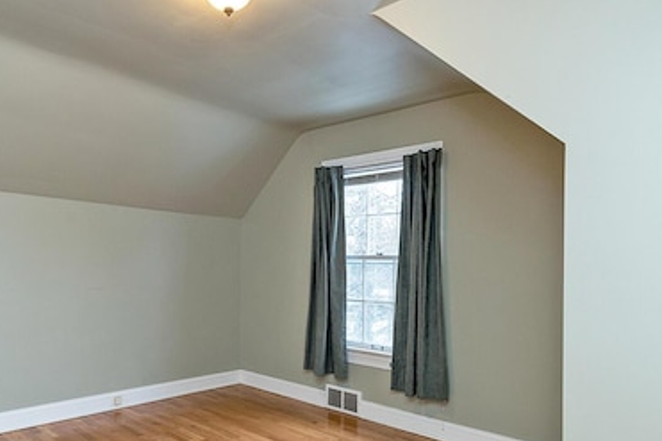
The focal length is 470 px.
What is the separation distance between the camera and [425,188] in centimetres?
379

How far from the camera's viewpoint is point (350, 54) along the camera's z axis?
3014 millimetres

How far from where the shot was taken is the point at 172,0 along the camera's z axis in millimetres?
2261

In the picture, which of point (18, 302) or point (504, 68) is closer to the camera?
point (504, 68)

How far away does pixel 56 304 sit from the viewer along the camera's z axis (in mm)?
3462

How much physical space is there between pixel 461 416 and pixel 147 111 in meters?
3.21

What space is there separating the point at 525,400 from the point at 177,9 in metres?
3.18

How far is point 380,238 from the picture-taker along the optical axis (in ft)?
13.7

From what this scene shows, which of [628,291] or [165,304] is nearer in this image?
[628,291]

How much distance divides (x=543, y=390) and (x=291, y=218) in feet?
8.34

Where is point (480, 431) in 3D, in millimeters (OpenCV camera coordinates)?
(1019, 1496, 3425)

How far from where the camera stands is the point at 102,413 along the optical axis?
141 inches

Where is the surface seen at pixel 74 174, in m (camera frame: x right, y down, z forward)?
(-2.03, -0.37, 3.43)

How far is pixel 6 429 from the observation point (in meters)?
3.01

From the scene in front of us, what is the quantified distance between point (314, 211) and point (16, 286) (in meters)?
2.63

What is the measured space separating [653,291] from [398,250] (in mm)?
2171

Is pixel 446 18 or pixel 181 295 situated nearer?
pixel 446 18

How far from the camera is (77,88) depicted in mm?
2906

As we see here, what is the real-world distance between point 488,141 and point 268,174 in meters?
2.10

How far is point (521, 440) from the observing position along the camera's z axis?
3276 mm

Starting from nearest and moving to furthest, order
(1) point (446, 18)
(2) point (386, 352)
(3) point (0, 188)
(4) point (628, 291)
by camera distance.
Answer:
(4) point (628, 291) → (1) point (446, 18) → (3) point (0, 188) → (2) point (386, 352)

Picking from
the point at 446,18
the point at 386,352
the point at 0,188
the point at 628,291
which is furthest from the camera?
the point at 386,352

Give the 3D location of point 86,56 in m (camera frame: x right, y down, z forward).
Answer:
(-1.48, -0.99, 2.70)
